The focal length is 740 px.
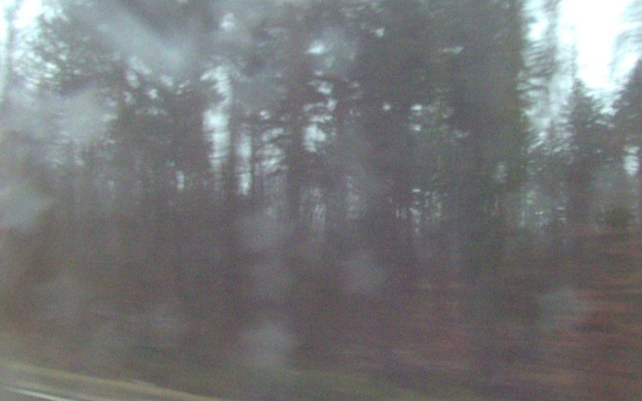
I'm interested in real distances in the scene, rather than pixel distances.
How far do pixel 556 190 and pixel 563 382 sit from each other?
980 cm

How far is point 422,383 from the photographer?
19.4 metres

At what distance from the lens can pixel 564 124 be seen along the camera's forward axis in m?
15.1

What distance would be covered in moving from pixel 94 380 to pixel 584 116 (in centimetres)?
2570

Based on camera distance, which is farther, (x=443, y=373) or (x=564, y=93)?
(x=443, y=373)

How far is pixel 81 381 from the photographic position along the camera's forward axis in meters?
16.3

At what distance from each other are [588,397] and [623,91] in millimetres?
8841

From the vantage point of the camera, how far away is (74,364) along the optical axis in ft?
59.5

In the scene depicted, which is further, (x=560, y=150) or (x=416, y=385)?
(x=416, y=385)

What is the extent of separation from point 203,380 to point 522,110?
16428 mm

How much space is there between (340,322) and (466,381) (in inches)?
357

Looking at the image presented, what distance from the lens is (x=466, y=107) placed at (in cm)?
4208

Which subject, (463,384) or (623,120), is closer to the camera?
(623,120)

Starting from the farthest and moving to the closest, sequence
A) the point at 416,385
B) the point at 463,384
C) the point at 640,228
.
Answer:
the point at 463,384
the point at 416,385
the point at 640,228

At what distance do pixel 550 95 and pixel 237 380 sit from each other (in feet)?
30.1

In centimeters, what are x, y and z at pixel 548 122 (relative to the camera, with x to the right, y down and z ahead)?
(464, -152, 1518)

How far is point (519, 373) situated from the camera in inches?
984

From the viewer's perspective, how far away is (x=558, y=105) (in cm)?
1507

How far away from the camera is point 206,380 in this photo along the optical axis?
16.6m

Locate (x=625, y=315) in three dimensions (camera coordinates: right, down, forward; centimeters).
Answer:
(720, 265, 1734)

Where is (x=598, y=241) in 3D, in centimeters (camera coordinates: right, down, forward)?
(656, 96, 1746)

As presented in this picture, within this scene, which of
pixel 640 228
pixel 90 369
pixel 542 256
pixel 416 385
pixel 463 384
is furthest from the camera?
pixel 463 384

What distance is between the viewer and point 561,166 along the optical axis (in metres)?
15.3
